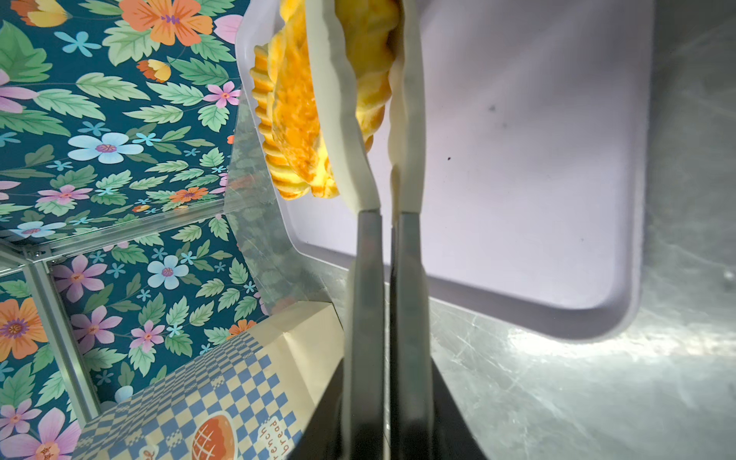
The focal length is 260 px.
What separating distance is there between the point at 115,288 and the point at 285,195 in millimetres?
704

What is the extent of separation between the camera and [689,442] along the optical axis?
0.12 m

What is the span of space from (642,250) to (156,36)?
488 mm

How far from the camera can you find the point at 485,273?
0.564 ft

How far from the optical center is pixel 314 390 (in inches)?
13.27

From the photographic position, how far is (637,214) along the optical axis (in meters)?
0.11

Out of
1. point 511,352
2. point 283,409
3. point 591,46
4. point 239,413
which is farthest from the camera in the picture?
point 283,409

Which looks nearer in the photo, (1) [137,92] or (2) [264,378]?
(2) [264,378]

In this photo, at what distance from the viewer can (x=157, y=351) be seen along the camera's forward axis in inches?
26.25

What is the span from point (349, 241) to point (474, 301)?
0.499 feet

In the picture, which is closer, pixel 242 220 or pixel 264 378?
pixel 264 378

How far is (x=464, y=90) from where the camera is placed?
0.476 ft

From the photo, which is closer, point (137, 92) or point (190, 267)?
point (137, 92)

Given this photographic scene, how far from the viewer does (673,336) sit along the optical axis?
4.48 inches

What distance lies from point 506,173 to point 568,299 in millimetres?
72

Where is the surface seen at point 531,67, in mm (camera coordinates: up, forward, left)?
(67, 120, -68)

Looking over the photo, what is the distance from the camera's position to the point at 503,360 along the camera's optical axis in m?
0.19

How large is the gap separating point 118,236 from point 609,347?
0.97 m

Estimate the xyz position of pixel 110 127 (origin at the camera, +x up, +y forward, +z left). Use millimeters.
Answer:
(136, 395, 422)

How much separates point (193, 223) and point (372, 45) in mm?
895

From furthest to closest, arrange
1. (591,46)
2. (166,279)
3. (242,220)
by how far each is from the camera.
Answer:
(166,279) → (242,220) → (591,46)

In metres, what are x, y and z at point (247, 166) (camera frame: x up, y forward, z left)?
(0.097, 0.476, 0.254)

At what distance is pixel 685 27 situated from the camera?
0.285 ft
